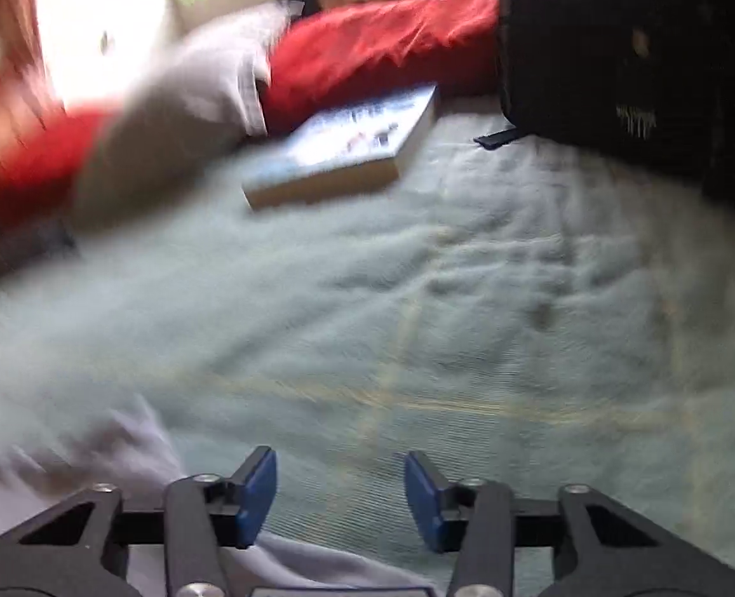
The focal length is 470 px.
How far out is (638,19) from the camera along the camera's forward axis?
310 mm

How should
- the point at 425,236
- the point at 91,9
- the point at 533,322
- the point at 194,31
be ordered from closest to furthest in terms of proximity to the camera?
the point at 533,322 → the point at 425,236 → the point at 91,9 → the point at 194,31

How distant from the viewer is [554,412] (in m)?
0.20

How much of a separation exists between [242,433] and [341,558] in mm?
98

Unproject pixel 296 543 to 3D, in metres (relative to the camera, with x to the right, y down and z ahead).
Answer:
(-0.028, 0.099, 0.173)

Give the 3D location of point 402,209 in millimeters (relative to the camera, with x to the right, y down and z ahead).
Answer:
(29, -74, 389)

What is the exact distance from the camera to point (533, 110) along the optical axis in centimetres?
45.6

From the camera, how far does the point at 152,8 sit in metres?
2.04

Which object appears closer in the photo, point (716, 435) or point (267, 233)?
point (716, 435)

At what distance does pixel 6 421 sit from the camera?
1.049 ft

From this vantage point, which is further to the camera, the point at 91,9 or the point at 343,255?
the point at 91,9

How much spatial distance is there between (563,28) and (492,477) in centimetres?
41.7

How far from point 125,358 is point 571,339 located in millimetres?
313

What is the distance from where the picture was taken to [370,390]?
0.779ft

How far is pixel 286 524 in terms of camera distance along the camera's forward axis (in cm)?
18.8

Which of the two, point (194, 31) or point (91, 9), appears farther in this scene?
point (194, 31)

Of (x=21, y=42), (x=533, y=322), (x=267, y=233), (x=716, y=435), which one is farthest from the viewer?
(x=21, y=42)

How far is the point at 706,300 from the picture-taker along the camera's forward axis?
22.7 cm

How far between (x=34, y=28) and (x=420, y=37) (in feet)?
5.31

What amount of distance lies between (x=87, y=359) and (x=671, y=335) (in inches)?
16.80

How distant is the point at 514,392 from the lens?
0.22 m

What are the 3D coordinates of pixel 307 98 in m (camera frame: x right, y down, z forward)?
(-0.090, -0.317, 0.695)

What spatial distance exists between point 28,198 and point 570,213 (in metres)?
1.15
